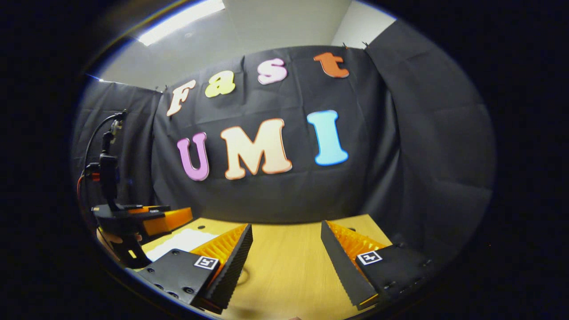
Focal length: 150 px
Can you estimate how far pixel (360, 223) is from pixel (320, 168)?
A. 404 millimetres B. 262 millimetres C. 169 millimetres
-> A. 404 millimetres
Is pixel (187, 105) nearer the camera than pixel (360, 223) is?
A. No B. Yes
-> A. No
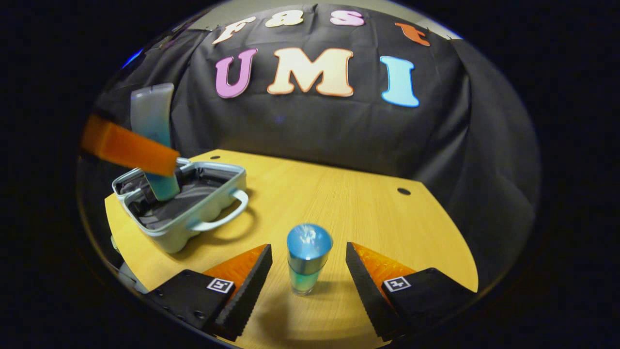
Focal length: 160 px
Can you estimate how far pixel (426, 134) is from pixel (328, 221)?
A. 306 millimetres B. 656 millimetres C. 143 millimetres
-> B. 656 millimetres
Is pixel (407, 170) nearer the camera than pixel (328, 221) is?
A. No B. Yes
-> A. No
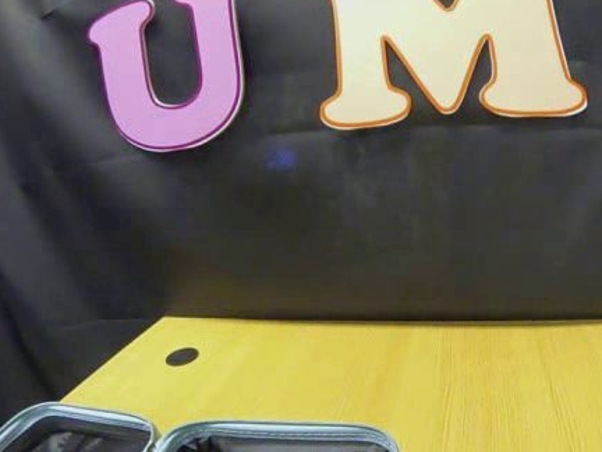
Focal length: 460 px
Can you estimate how far pixel (233, 254) is from pixel (328, 45)?
A. 235 millimetres B. 636 millimetres C. 386 millimetres D. 143 millimetres
-> C. 386 millimetres
Is pixel (514, 36) nearer the camera than pixel (233, 254) is?
A. No B. Yes
-> B. Yes
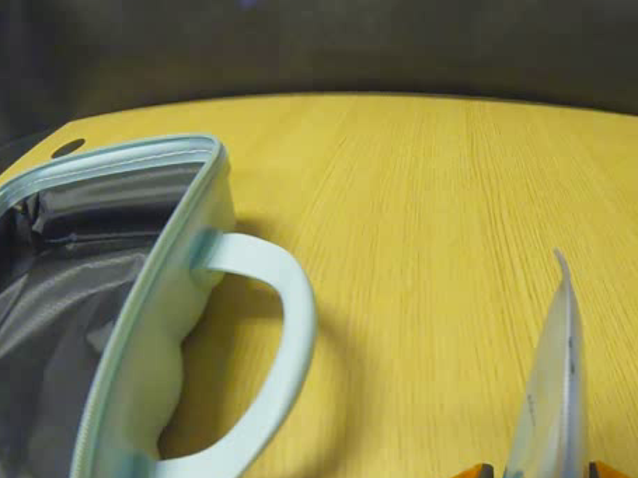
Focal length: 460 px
Can you estimate how far pixel (362, 166) is from pixel (428, 34)?
A. 122 millimetres B. 242 millimetres
-> B. 242 millimetres
Is pixel (384, 93) nearer the camera than pixel (362, 166) is?
A. Yes B. No
-> B. No
